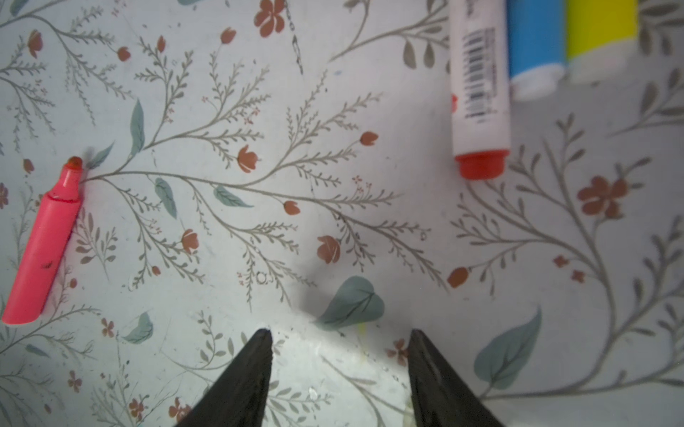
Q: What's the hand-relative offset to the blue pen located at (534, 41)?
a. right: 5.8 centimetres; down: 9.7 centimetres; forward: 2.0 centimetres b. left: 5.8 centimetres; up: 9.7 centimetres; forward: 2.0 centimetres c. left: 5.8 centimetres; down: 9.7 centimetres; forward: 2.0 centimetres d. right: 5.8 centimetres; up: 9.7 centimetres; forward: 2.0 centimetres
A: d. right: 5.8 centimetres; up: 9.7 centimetres; forward: 2.0 centimetres
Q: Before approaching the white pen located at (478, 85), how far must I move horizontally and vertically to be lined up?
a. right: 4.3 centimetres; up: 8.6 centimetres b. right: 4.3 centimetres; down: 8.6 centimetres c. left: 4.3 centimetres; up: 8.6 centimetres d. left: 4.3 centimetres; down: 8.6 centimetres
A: a. right: 4.3 centimetres; up: 8.6 centimetres
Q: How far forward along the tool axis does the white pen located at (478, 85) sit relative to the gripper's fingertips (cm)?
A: 1.8 centimetres
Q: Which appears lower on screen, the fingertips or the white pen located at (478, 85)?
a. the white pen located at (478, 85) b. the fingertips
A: b. the fingertips
